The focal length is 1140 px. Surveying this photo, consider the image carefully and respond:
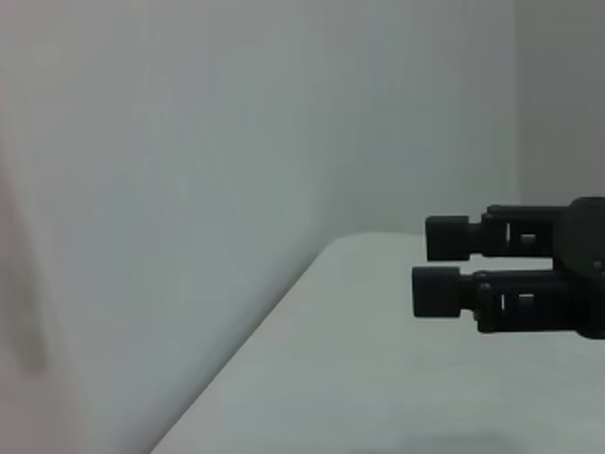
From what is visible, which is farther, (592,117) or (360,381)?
(592,117)

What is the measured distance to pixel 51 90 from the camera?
1.629ft

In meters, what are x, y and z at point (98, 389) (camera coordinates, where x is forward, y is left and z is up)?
(0.540, 0.096, -0.077)

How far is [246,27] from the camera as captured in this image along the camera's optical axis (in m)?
0.644

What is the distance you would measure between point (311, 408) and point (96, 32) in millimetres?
212

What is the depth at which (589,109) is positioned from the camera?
40.76 inches

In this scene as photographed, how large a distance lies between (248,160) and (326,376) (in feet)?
0.443

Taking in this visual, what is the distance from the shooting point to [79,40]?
1.680 ft

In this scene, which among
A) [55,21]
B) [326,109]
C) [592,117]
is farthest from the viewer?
[592,117]

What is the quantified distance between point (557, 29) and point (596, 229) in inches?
25.55

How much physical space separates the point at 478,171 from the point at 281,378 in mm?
457

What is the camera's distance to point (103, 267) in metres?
0.538

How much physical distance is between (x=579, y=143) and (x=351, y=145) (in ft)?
1.137

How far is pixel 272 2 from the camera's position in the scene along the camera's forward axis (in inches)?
26.33

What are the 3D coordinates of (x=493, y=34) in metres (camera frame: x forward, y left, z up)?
(1.012, -0.168, 0.168)

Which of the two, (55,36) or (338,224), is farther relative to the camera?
(338,224)

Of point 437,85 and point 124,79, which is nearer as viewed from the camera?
point 124,79

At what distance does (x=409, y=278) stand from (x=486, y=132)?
354 millimetres

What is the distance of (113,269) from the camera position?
1.786ft

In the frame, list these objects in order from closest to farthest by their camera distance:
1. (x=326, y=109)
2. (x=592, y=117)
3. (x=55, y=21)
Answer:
(x=55, y=21), (x=326, y=109), (x=592, y=117)

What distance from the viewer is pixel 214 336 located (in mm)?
639

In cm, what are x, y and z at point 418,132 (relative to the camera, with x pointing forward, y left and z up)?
(88.9, -9.0, 7.3)

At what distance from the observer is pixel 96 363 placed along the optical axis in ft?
1.766
